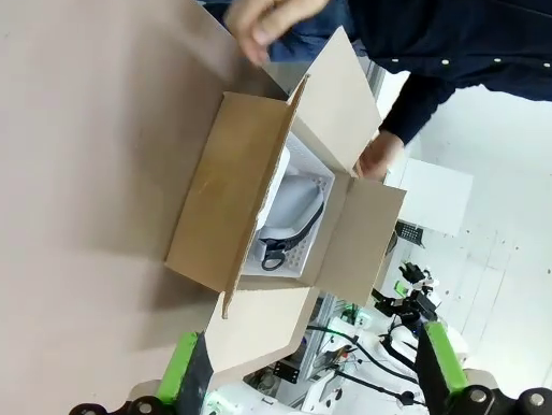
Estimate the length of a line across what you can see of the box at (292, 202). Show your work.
Physical size ~ 40.2 cm
Edge pixels: (259, 299), (349, 42)
Apparent size = sqrt((349 - 259)**2 + (299 - 42)**2) = 272 px
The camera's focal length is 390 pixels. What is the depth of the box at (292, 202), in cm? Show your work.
Distance = focal length * physical size / apparent size = 390 * 40.2 / 272 = 57.6 cm
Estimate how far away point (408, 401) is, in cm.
227.3
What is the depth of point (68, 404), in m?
0.40
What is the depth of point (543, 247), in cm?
292.4
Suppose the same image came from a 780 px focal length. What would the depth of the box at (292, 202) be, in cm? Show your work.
Distance = focal length * physical size / apparent size = 780 * 40.2 / 272 = 115.3 cm
